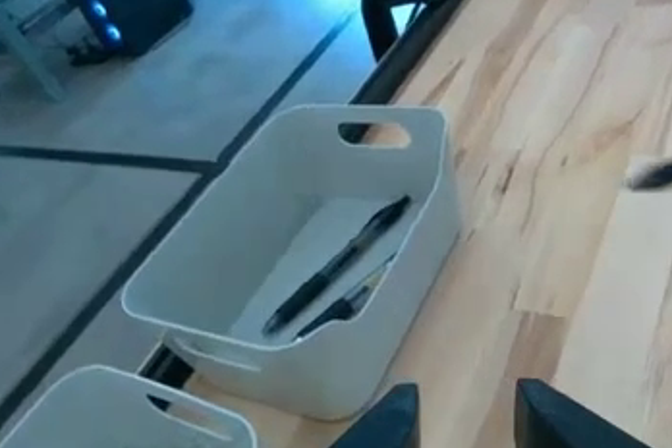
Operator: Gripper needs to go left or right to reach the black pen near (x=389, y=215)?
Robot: It's left for the black pen near (x=389, y=215).
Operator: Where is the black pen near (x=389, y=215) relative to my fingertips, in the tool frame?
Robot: It's 2.4 cm left, 4.2 cm down and 35.1 cm forward.
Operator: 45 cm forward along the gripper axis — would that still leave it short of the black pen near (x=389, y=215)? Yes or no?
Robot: no
